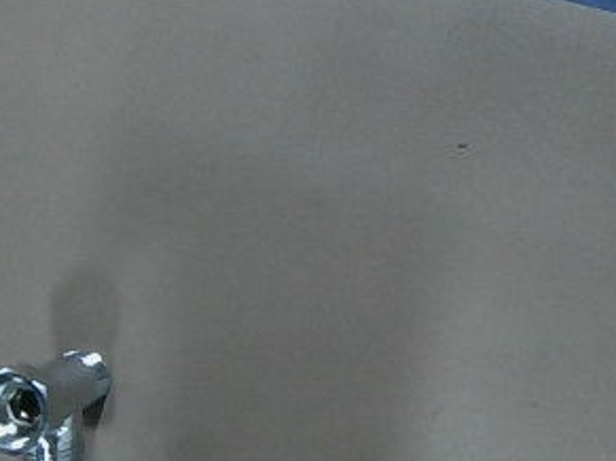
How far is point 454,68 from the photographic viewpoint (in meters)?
0.331

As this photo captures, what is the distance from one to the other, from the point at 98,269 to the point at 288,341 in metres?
0.073

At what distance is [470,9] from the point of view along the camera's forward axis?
32.9 cm

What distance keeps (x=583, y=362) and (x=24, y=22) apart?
22.9 centimetres

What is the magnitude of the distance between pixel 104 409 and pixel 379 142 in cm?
13.7

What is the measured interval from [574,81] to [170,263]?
0.153 metres

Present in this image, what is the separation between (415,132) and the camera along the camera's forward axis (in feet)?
1.094

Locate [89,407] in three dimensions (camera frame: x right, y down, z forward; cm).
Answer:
(-7.8, 6.4, 35.6)

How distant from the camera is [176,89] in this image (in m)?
0.347

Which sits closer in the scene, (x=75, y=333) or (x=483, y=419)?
(x=483, y=419)

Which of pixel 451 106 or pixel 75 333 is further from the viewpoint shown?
pixel 75 333

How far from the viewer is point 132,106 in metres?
0.350

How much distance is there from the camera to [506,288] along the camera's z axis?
1.082ft

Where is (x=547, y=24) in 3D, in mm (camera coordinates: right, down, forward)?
(80, -69, 325)

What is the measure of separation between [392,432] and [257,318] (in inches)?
2.44

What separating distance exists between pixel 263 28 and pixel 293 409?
133 millimetres

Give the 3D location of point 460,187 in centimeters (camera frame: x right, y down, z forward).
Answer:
(5.2, -1.5, 33.1)

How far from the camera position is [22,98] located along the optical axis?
1.171 ft

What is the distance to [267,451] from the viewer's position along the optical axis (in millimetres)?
345

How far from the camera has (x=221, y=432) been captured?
348 mm

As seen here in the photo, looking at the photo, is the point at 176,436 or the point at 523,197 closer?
the point at 523,197
